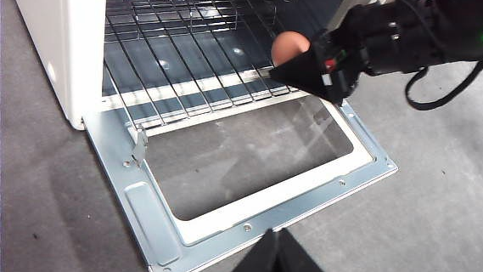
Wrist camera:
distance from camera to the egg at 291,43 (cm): 40.1
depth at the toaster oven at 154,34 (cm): 44.6
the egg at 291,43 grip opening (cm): 4.1
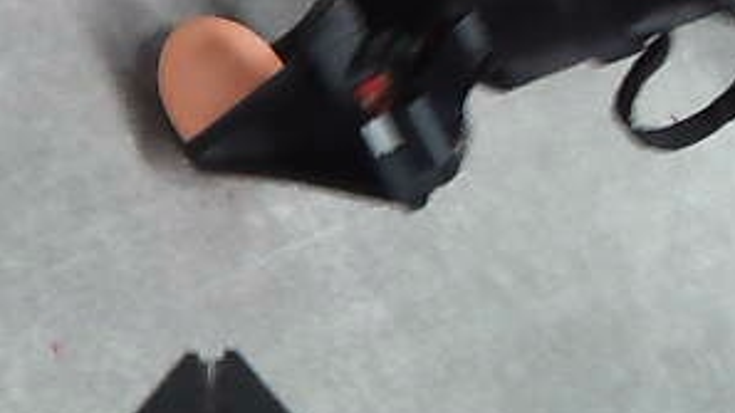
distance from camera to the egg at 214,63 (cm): 37.5
